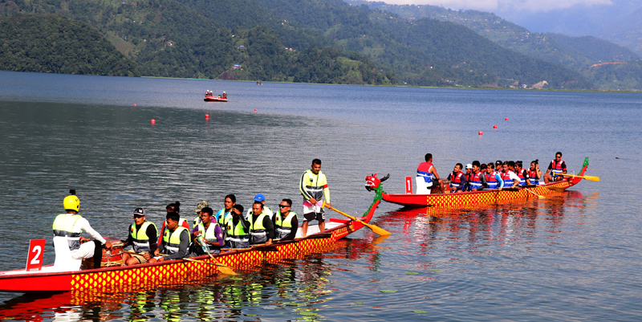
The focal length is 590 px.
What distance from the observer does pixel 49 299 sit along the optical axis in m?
16.0

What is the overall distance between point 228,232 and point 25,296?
20.0 feet

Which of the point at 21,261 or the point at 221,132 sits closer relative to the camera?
the point at 21,261

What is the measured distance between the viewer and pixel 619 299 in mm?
17922

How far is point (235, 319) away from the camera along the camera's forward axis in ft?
50.4

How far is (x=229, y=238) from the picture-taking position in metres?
19.3

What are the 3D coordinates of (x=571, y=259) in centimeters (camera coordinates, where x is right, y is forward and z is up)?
(928, 2192, -365)

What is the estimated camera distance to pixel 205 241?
18312 mm

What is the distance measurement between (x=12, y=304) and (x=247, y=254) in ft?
22.5

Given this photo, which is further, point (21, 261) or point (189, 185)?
point (189, 185)

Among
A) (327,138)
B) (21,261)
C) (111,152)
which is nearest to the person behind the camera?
(21,261)

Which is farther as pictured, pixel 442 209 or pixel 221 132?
pixel 221 132

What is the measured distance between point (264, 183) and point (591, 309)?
2064 centimetres

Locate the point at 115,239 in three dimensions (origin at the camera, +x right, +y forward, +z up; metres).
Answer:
(-6.93, 19.95, -2.65)

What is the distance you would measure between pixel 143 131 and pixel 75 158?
1981 centimetres

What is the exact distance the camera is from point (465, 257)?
21.8 metres

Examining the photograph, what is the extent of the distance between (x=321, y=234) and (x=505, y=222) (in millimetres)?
10750

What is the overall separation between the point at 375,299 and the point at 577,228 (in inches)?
568

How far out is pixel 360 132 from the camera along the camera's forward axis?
222ft

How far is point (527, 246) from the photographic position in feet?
77.7

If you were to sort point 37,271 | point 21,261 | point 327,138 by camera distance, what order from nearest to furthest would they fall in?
1. point 37,271
2. point 21,261
3. point 327,138

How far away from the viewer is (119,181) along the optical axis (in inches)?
1307

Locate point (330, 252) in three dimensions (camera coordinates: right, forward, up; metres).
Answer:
(0.34, 21.88, -3.38)
